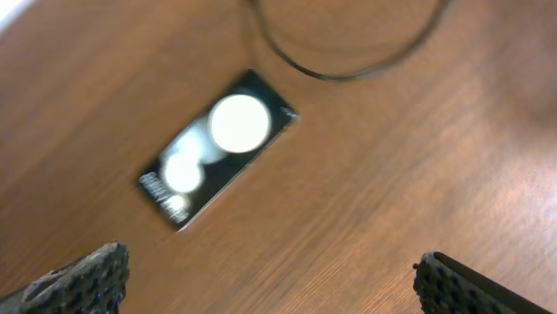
**Please determine whether the spot at pixel (x=478, y=48) is closer to the camera than the spot at pixel (x=435, y=313).
A) No B) Yes**
A)

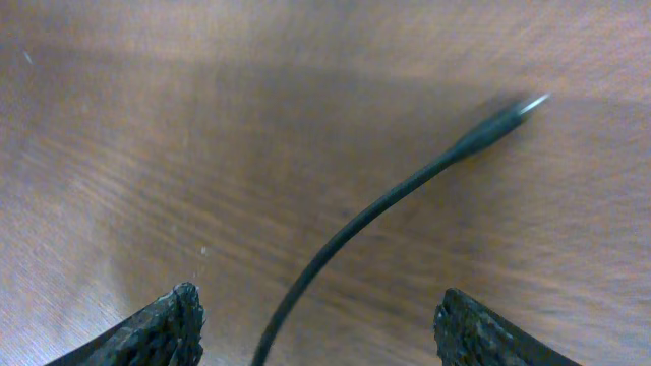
**Please determine whether the spot at pixel (x=73, y=121) is closer to the camera than the spot at pixel (x=361, y=205).
A) Yes B) No**
B)

